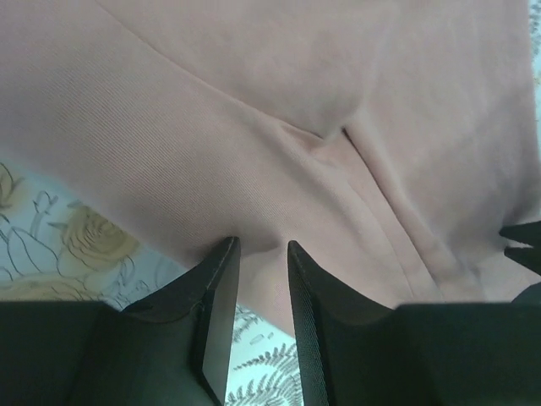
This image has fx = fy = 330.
- Which way must you shift to be aligned with the pink cloth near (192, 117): left or right?
= left
- How far must the jaws travel forward to reach the level of the pink cloth, in inches?
= 0.8
